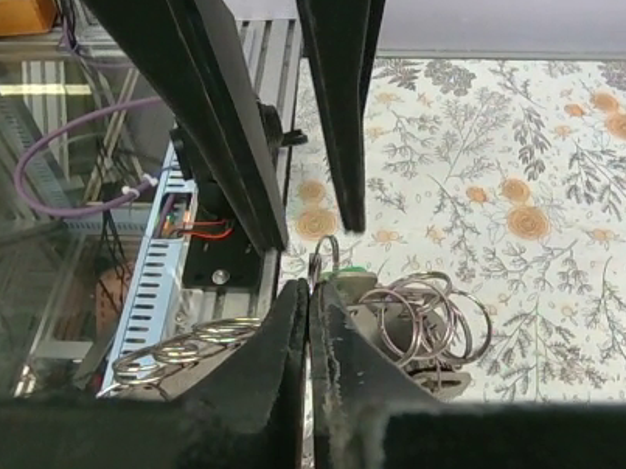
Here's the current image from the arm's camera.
[INFO] range offset the surface at (516, 184) behind the surface at (345, 104): 47.8 centimeters
[INFO] range offset the surface at (47, 354) behind the surface at (331, 368): 42.7 centimeters
[INFO] range offset the surface at (578, 31) behind the surface at (527, 322): 24.5 centimeters
[INFO] the surface at (578, 31)–the surface at (345, 104) distance: 75.1 centimeters
[INFO] the surface at (567, 295) camera distance: 53.1 centimeters
[INFO] the surface at (331, 368) to the surface at (47, 354) straight line: 49.1 centimeters
[INFO] spatial distance the surface at (516, 184) to the surface at (567, 295): 13.1 centimeters
